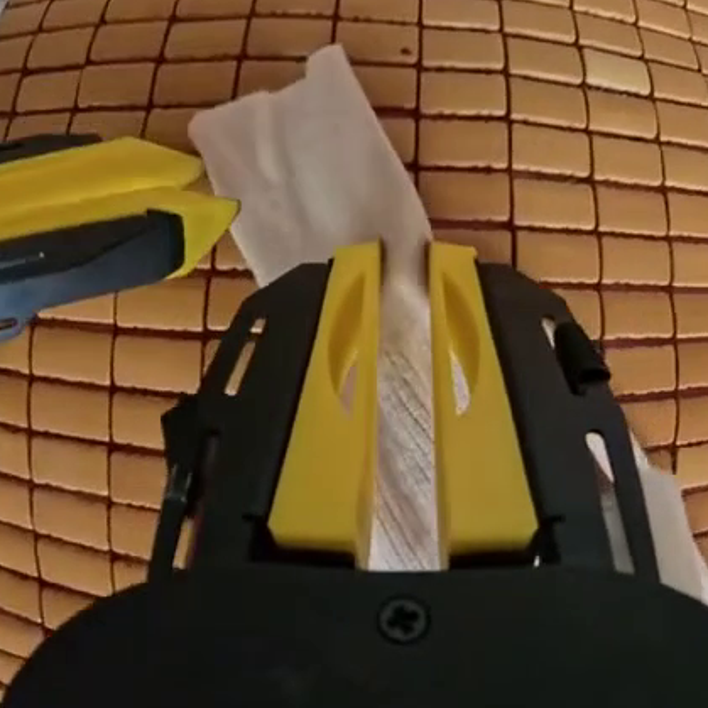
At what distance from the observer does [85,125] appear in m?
0.19

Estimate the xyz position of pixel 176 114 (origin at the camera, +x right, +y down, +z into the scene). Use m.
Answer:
(-0.082, -0.102, 0.187)

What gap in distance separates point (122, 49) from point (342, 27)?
4.35 inches

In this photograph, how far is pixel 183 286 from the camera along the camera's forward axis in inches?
7.42

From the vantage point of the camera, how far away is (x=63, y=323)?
195 millimetres

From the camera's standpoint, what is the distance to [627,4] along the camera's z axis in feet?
0.61

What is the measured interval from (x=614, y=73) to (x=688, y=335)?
13.7 centimetres

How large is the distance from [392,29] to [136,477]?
0.23 metres

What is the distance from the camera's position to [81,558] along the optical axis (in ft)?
0.62

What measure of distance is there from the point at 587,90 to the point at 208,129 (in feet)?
0.59

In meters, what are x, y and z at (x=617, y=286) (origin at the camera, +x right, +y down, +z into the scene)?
(0.117, -0.026, 0.190)

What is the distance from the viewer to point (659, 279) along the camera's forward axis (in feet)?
0.62

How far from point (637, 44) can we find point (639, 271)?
0.422 ft

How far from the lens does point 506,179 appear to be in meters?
0.19

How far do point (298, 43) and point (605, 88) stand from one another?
0.15 m

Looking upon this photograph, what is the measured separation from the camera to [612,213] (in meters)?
0.19

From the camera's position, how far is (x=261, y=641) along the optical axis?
2.01 inches

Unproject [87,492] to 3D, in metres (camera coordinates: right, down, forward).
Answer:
(-0.115, 0.064, 0.191)
